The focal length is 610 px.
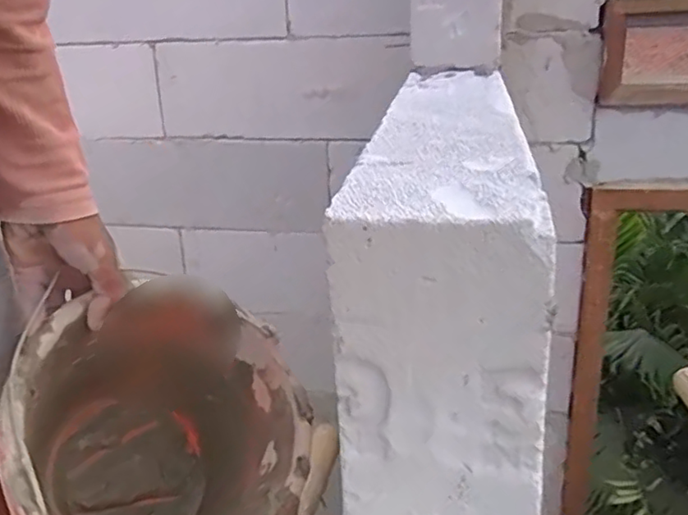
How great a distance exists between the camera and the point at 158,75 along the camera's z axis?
1190mm

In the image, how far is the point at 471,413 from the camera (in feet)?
0.965

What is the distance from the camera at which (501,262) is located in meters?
0.255

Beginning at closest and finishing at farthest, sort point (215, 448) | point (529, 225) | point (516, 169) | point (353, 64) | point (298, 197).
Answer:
point (529, 225) < point (516, 169) < point (215, 448) < point (353, 64) < point (298, 197)

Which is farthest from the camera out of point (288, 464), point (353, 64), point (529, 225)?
point (353, 64)

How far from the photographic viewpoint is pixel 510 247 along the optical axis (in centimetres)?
25.1

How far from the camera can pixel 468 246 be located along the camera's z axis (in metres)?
0.256

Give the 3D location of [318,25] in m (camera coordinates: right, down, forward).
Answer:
(-0.046, -0.430, 1.096)

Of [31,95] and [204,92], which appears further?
[204,92]

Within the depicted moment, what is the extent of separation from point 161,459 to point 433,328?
0.445m

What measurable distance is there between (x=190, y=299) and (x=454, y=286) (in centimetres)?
36.5

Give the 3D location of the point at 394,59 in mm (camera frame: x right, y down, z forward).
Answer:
(89, -350, 1052)

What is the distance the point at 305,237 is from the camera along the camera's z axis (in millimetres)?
1272

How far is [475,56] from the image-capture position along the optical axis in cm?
64.7

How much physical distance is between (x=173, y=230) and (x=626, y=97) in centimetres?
91.9

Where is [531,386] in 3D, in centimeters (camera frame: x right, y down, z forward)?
(8.4, 5.7, 28.2)

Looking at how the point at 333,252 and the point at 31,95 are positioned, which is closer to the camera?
the point at 333,252

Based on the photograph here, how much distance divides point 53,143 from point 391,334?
315 mm

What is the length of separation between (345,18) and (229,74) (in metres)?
0.258

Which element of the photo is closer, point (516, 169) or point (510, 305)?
point (510, 305)

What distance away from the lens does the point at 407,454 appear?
12.11 inches

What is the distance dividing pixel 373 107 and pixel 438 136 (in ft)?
2.457

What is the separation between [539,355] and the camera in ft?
0.890
